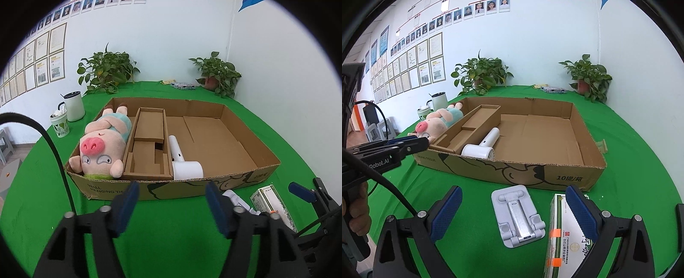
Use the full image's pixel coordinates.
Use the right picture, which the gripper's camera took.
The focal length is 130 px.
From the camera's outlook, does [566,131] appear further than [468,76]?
No

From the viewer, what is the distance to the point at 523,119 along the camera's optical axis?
532mm

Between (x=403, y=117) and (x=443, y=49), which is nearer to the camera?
(x=443, y=49)

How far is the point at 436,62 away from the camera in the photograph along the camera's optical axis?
126.1cm

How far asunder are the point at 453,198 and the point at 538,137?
0.365 metres

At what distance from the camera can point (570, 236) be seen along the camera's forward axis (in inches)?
5.62

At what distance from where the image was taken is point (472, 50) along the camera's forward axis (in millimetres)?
1143

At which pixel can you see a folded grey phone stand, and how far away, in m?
[518,216], 0.197 m

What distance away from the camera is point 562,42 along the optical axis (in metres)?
0.946

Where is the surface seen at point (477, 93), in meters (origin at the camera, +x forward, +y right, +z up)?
(1.025, -0.312, 0.467)

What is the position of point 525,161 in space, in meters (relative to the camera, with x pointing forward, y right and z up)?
(0.335, 0.028, -0.033)

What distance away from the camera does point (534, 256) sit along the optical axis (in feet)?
0.513

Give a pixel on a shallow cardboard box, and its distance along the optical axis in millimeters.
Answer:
(517,171), 237 millimeters

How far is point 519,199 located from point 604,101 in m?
1.171

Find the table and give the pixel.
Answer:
[630, 149]

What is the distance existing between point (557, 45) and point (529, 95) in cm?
71.5

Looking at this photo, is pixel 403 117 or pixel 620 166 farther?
pixel 403 117

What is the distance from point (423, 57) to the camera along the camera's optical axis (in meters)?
1.222

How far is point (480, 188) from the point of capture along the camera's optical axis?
0.886 feet

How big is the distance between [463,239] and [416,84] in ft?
7.538
